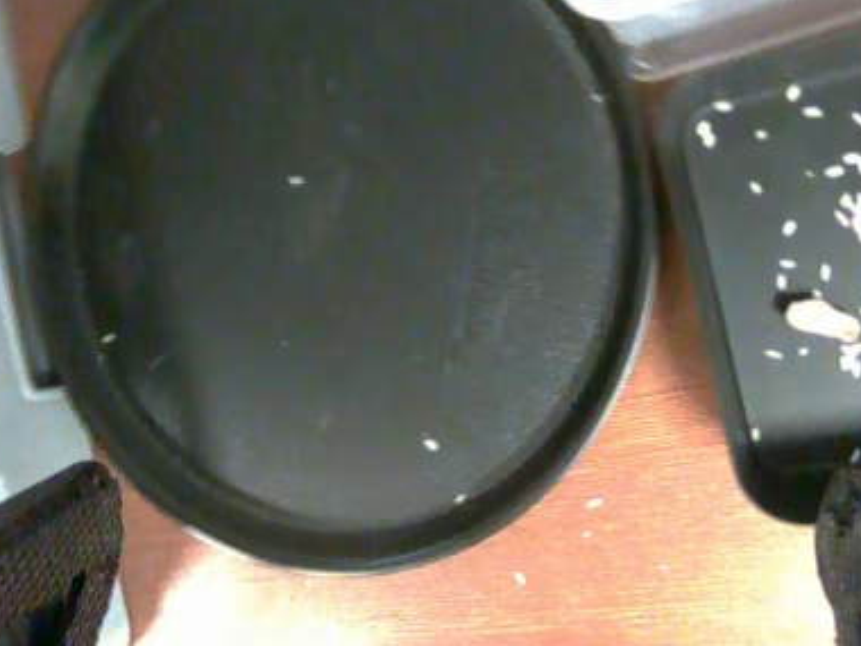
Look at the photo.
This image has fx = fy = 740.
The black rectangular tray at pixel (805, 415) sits 27.7 cm from the gripper's fingertips.
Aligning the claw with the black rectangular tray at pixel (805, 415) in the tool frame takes 14.9 cm right and 13.5 cm down.
